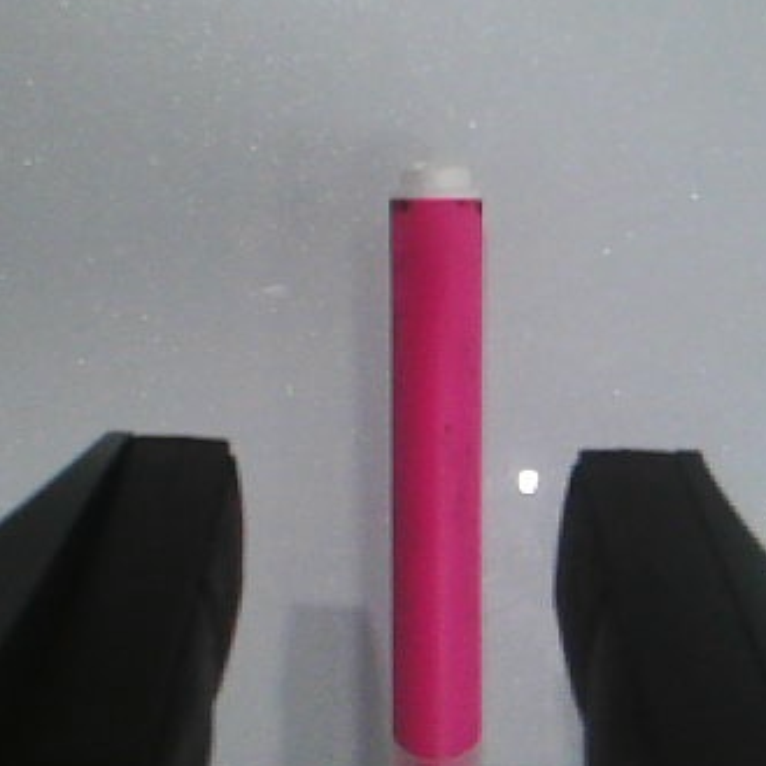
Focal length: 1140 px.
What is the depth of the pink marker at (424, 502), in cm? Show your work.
True size ≈ 1.4 cm
Opposite edges: (394, 502), (478, 502)
Size in pixels = 478 - 394 = 84 px
Depth = focal length × true size / size in pixels = 1140 × 1.4 / 84 = 19.0 cm
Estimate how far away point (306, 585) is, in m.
0.202
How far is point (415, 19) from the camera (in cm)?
19.8
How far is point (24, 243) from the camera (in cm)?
19.9
